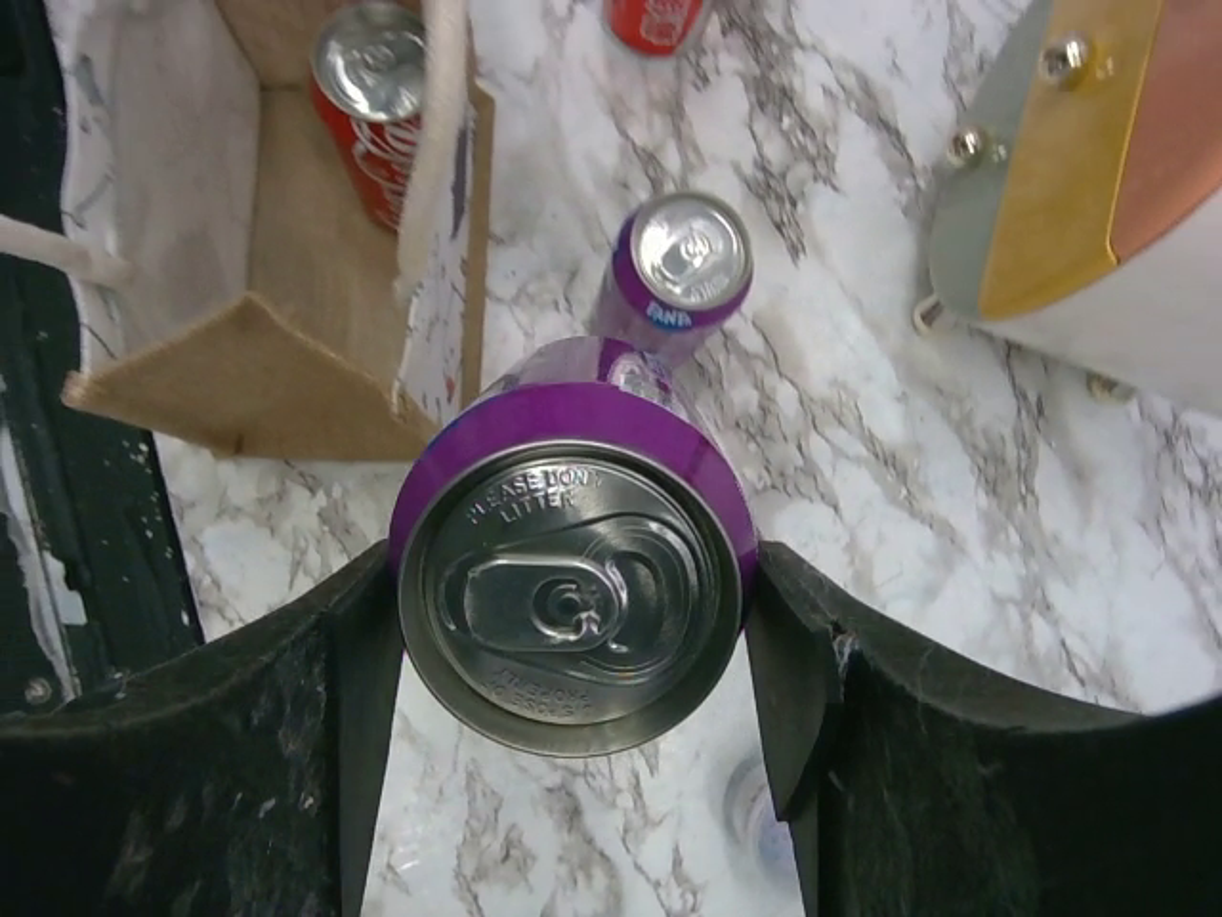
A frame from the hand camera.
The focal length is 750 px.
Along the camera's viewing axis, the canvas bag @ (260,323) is 0.26 m out.
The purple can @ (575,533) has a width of 0.06 m.
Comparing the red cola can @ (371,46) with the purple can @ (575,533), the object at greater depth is the red cola can.
